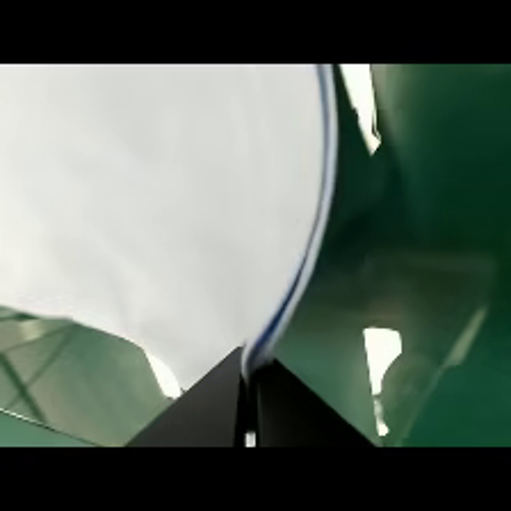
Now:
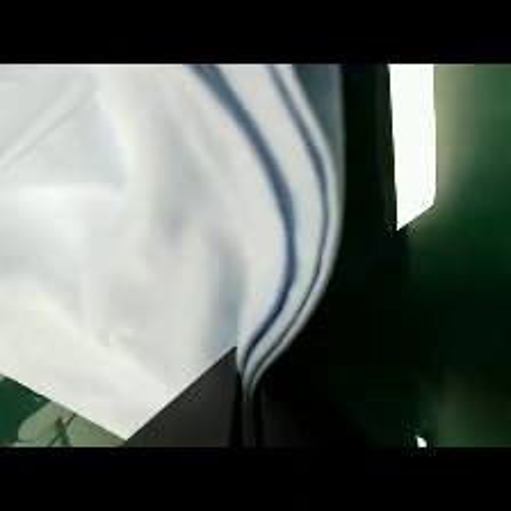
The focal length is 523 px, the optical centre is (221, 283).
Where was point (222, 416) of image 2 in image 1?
on the gripper
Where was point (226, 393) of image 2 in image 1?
on the gripper
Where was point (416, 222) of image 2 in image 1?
out of view
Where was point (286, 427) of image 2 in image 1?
on the gripper
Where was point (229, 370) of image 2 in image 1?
on the gripper
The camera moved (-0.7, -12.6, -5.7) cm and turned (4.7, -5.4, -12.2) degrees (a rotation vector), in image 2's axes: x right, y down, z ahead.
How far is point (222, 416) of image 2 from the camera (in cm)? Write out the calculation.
In image 1: it moves with the camera, so can't triangulate
Estimated depth ≈ 11.8 cm
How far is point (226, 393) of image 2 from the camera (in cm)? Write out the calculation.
In image 1: it moves with the camera, so can't triangulate
Estimated depth ≈ 13.0 cm
